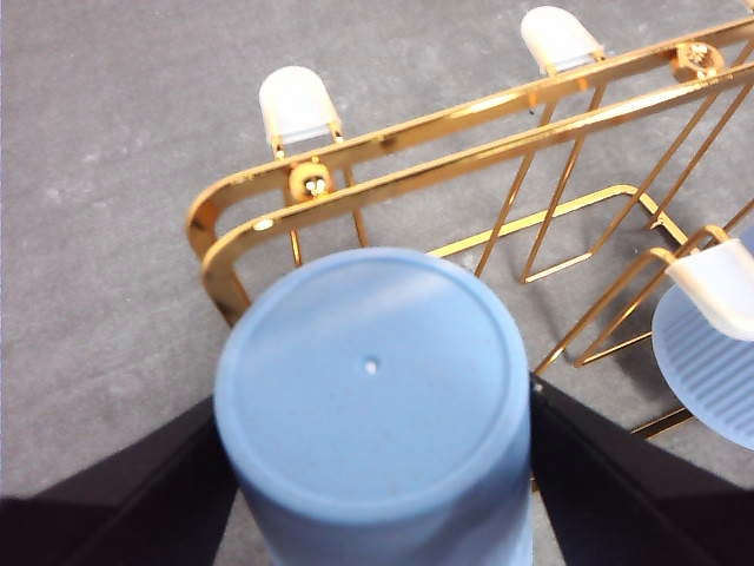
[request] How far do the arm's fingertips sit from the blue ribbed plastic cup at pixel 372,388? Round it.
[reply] Around 4 cm.
